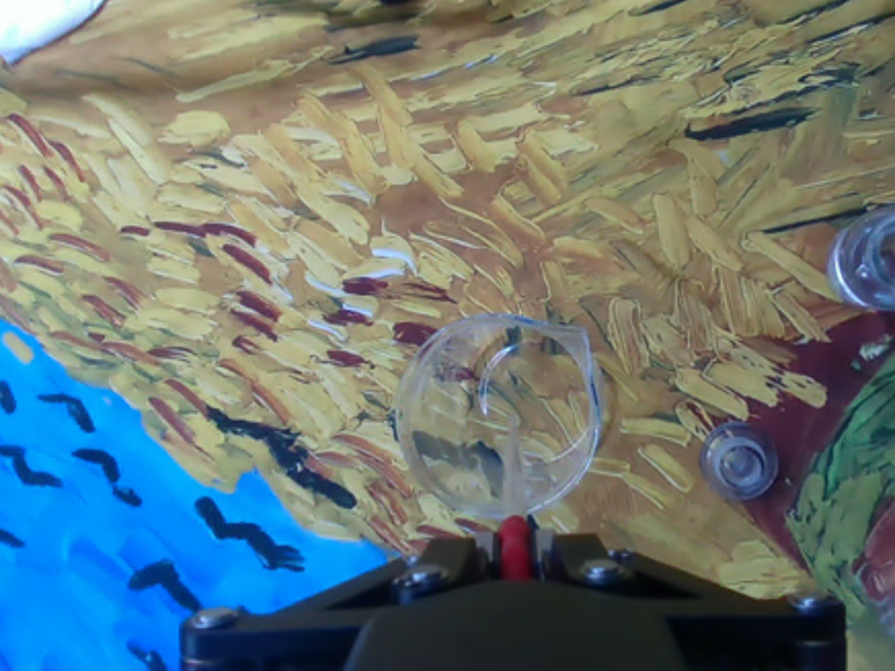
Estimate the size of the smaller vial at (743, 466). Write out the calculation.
True span ≈ 3.8 cm
Opposite edges: (711, 433), (766, 489)
Span in the image = √((766 - 711)² + (489 - 433)²) = 78 px
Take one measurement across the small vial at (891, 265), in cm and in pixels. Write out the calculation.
True span ≈ 4.5 cm
Opposite edges: (891, 212), (891, 310)
Span in the image = 310 - 212 = 98 px
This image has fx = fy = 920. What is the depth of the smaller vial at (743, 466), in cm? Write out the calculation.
Depth = focal length × true span / span in the image = 920 × 3.8 / 78 = 44.8 cm
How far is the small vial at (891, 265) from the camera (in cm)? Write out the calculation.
Depth = focal length × true span / span in the image = 920 × 4.5 / 98 = 42.2 cm
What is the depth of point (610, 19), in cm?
48.5
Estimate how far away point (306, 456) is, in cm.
50.2
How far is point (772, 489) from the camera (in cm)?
46.6
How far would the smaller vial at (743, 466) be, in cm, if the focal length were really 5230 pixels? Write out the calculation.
Depth = focal length × true span / span in the image = 5230 × 3.8 / 78 = 254.8 cm
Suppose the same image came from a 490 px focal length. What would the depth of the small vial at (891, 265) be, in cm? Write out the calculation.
Depth = focal length × true span / span in the image = 490 × 4.5 / 98 = 22.5 cm
